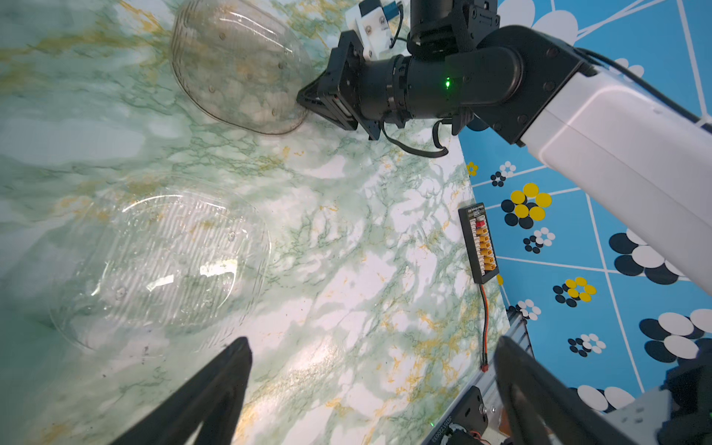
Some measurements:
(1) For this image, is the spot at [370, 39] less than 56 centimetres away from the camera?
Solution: yes
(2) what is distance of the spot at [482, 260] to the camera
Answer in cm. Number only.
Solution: 50.6
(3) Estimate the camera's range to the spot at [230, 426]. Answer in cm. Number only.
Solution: 8.4
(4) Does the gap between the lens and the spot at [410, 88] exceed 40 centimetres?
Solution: no
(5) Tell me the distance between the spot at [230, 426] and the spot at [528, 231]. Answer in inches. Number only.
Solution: 23.5
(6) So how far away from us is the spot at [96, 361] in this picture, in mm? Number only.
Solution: 198
